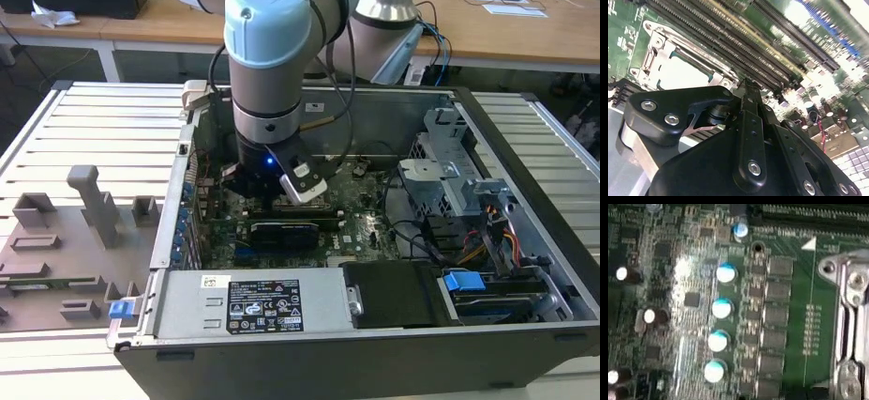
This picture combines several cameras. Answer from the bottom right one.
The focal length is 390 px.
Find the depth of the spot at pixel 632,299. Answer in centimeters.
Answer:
approximately 17.9 centimeters
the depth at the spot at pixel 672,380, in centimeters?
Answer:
approximately 17.7 centimeters
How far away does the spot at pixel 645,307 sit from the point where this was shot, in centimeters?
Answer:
approximately 17.9 centimeters
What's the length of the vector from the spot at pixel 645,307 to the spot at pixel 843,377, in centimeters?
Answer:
approximately 9.1 centimeters
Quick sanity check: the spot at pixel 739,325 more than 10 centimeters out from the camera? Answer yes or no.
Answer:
yes
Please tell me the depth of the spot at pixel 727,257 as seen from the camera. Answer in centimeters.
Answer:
approximately 17.7 centimeters
